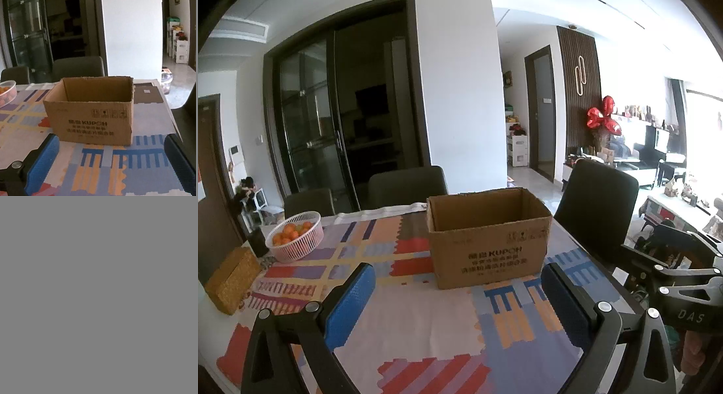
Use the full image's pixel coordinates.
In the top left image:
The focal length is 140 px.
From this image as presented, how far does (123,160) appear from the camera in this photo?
34.6 cm

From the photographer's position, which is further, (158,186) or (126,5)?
(126,5)

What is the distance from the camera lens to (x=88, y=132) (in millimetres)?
383

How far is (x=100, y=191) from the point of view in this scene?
10.95 inches

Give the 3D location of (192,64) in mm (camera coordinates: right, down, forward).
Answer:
(2348, -831, 2987)

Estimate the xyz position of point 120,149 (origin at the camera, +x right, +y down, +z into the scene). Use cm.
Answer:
(5.9, 14.3, 38.1)

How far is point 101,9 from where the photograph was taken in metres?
1.25

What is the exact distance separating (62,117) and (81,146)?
10.7cm

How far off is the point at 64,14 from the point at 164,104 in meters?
1.65

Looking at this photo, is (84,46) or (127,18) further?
(84,46)

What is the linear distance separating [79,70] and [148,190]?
0.82 meters

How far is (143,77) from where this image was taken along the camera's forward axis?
5.062 feet

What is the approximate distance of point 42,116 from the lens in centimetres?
57.2

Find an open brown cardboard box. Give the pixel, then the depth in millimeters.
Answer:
(91, 119), 355 millimeters

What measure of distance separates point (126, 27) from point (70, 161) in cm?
133.2

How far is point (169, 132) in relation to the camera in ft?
1.31

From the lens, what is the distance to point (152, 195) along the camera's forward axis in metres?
0.24

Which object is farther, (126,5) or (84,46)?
(84,46)
